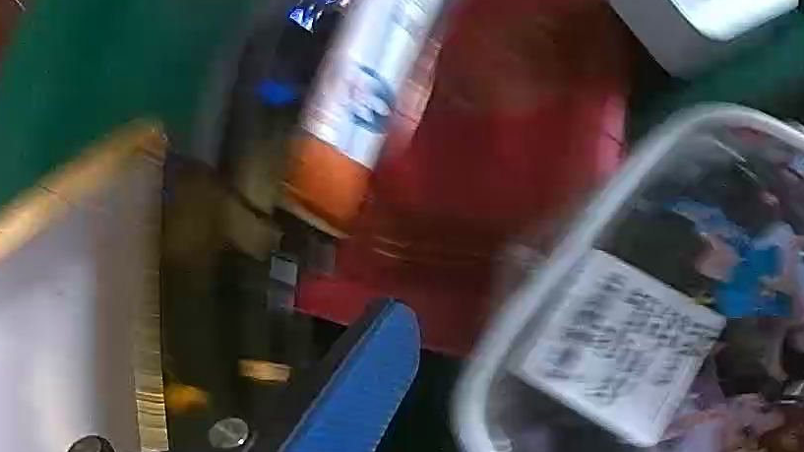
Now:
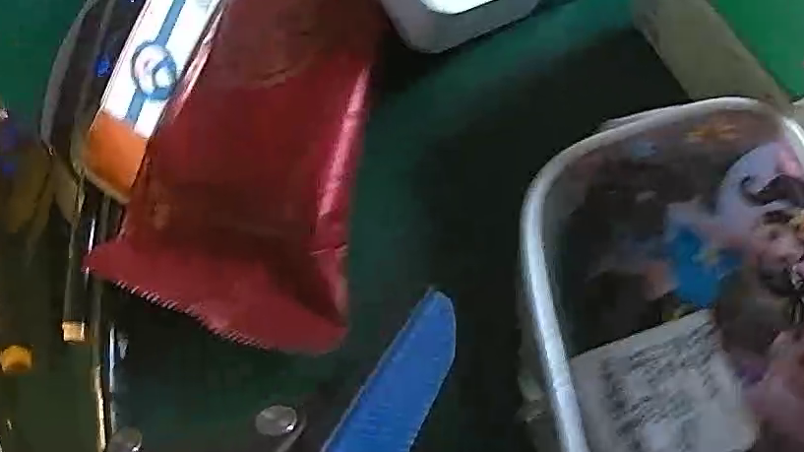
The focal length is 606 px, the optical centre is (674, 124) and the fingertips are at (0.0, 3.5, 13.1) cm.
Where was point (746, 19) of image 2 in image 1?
out of view
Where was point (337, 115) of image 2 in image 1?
[594, 143]
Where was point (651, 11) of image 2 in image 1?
out of view
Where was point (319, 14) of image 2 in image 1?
[554, 39]
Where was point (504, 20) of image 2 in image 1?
[746, 48]
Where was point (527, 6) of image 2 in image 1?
[766, 35]
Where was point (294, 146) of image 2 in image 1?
[549, 175]
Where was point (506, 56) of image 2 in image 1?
[744, 85]
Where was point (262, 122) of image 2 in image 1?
[510, 151]
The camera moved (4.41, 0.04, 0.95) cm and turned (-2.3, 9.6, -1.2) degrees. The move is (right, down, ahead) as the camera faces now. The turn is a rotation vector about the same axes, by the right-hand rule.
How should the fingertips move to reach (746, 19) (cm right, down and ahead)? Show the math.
In image 1: out of view, so can't triangulate
Depth: about 14.3 cm
Right of the camera = (x - centre x) * depth / focal length = (746 - 674) * 14.3 / 606 = 1.7 cm
Down from the camera = (y - centre y) * depth / focal length = (19 - 124) * 14.3 / 606 = -2.5 cm
Offset = (right, down, depth) - fingertips = (1.7, -2.5, 14.3) - (0.0, 3.5, 13.1) = (1.7, -6.0, 1.2) cm
Is that point where the fingertips would close? no
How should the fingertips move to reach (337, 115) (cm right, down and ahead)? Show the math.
In image 1: (594, 143)
Lens distortion: too large to triangulate
Depth: about 14.5 cm
Right of the camera: about -9.1 cm
Down from the camera: about -0.2 cm
Offset = (right, down, depth) - fingertips = (-9.1, -0.2, 14.5) - (0.0, 3.5, 13.1) = (-9.1, -3.7, 1.4) cm
Is that point where the fingertips would close? no
